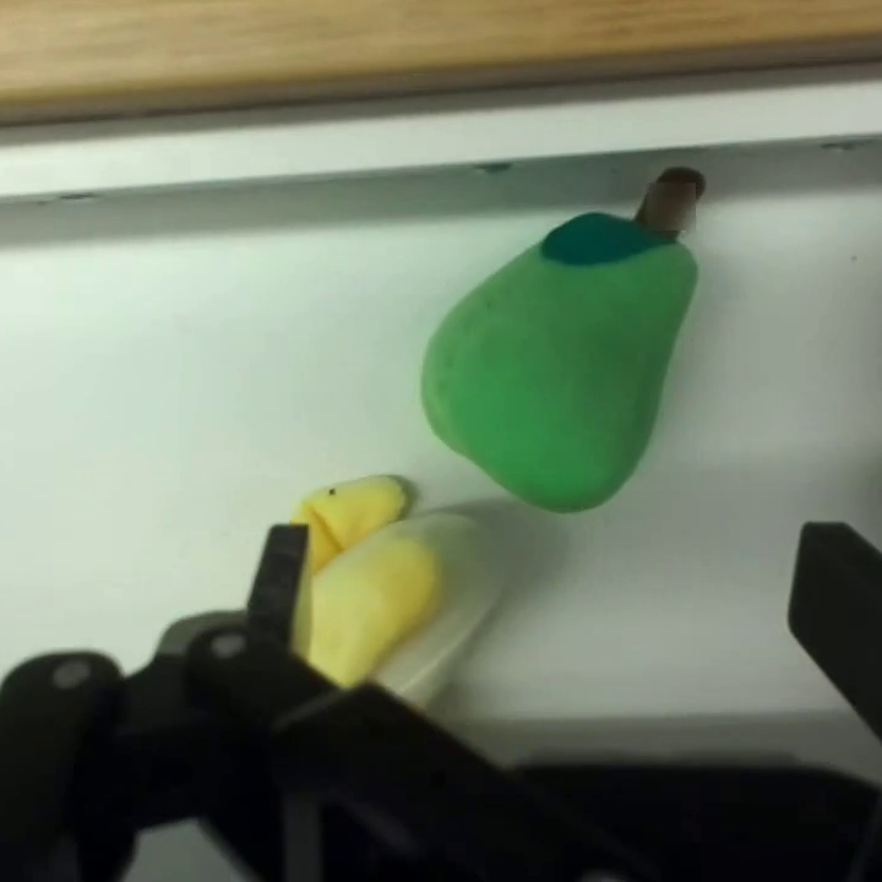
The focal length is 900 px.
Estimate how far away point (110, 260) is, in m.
0.270
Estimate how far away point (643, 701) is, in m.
0.301
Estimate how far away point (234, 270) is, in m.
0.269
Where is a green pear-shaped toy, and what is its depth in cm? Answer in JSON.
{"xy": [561, 369], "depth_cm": 21.9}
